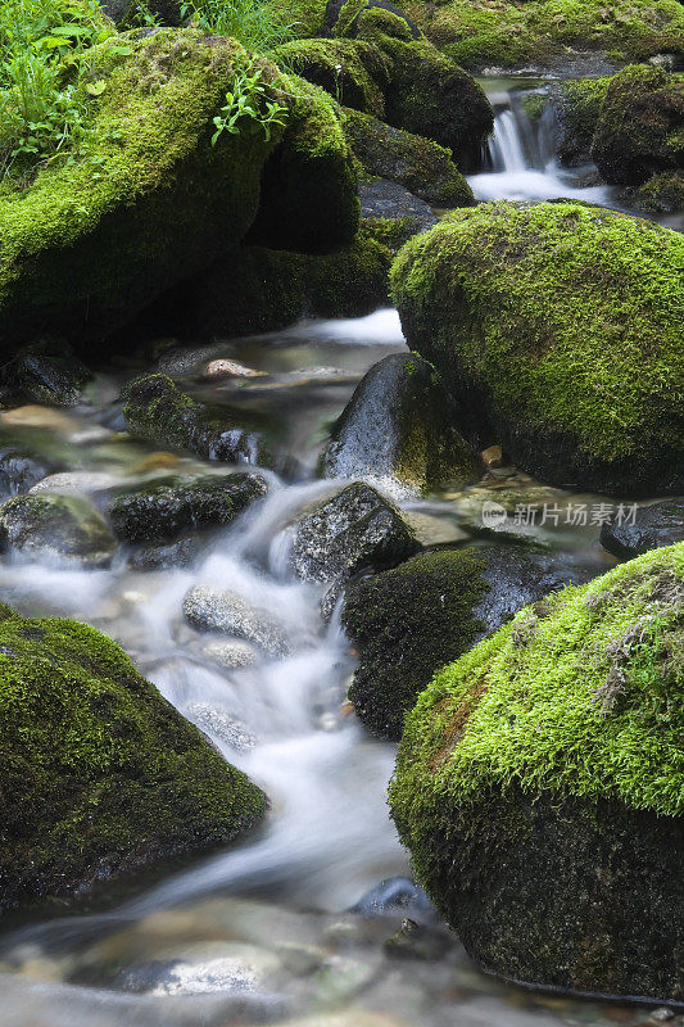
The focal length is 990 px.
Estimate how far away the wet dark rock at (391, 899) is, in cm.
291.0
